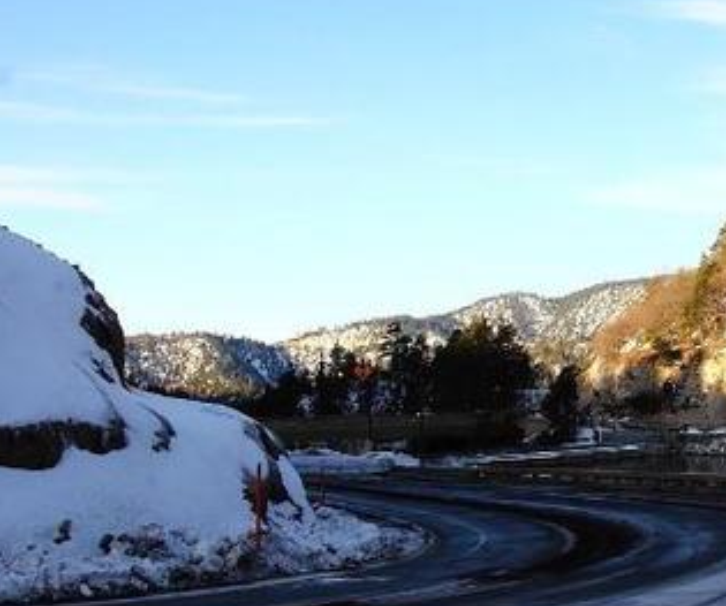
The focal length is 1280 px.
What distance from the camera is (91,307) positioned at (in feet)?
101

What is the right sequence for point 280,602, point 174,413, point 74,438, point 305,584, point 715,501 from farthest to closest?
point 715,501, point 174,413, point 74,438, point 305,584, point 280,602

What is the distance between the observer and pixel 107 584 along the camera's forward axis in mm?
17487

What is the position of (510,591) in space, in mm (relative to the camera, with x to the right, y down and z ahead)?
(1976, 3863, 17104)

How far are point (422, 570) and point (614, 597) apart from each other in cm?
508

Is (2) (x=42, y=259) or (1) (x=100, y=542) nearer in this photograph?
(1) (x=100, y=542)

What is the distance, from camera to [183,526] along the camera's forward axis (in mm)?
21516

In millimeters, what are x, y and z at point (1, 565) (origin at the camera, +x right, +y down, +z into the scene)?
(-4957, 3604, 17568)

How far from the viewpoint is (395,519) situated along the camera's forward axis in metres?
34.7

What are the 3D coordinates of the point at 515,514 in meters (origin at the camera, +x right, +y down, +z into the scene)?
(4.20, 5.86, 35.27)

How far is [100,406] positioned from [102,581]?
6.64 metres

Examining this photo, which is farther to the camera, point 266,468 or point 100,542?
point 266,468

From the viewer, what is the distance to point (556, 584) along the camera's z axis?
1811cm

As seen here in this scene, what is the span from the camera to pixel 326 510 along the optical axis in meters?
32.0

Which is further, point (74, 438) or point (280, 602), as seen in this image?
point (74, 438)

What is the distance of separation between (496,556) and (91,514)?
753cm

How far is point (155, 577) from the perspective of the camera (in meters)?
18.4

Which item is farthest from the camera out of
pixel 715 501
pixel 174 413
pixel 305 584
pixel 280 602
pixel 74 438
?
pixel 715 501

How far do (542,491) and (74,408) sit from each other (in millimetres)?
26777

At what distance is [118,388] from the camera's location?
27041 mm

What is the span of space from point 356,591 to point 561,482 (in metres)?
36.4

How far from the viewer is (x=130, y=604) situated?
15678mm

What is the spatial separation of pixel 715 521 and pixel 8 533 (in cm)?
1877
